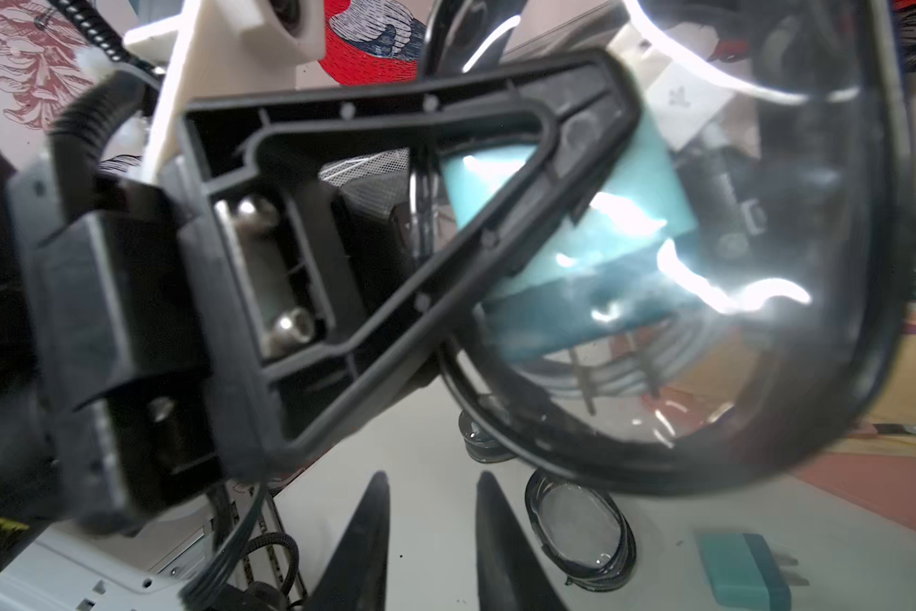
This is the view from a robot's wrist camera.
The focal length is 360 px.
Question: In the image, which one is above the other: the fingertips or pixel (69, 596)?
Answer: the fingertips

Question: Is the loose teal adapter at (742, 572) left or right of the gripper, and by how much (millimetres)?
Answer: right by 236

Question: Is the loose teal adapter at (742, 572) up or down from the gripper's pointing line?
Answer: down

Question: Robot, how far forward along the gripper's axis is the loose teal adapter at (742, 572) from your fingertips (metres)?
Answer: 0.094

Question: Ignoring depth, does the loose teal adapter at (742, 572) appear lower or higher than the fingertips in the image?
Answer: lower

